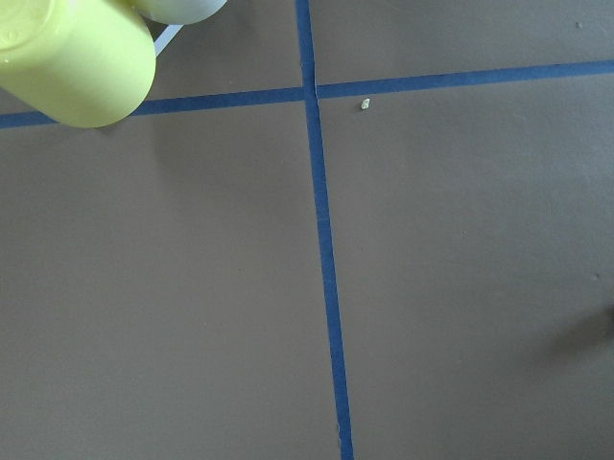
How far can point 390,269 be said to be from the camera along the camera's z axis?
1.101 ft

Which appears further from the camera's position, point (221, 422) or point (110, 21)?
point (221, 422)

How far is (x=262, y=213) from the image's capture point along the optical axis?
1.078ft

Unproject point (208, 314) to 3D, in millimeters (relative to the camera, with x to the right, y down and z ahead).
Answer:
(-73, 61, 331)

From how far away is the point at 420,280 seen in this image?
0.337 metres

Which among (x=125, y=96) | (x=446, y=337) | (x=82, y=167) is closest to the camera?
(x=125, y=96)

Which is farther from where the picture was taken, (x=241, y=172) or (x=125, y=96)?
(x=241, y=172)

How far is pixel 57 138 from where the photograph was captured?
0.318 metres

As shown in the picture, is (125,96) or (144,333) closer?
(125,96)

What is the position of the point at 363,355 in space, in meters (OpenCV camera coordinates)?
(0.042, 0.093, 0.338)

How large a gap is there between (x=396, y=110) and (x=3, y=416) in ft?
1.207

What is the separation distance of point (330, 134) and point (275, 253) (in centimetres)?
9.6

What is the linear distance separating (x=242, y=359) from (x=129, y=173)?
0.523 ft

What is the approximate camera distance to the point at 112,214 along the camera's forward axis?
12.70 inches

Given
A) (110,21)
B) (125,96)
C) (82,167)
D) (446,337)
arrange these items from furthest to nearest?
(446,337) → (82,167) → (125,96) → (110,21)

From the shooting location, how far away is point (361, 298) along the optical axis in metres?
0.336

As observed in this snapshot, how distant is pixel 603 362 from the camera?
0.349m

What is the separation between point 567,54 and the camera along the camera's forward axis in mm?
333

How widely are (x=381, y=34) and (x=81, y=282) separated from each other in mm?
283

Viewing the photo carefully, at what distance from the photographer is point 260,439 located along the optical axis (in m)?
0.338

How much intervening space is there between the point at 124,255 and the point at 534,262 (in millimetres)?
308

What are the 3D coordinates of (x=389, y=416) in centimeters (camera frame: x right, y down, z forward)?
(6.3, 14.1, 34.2)
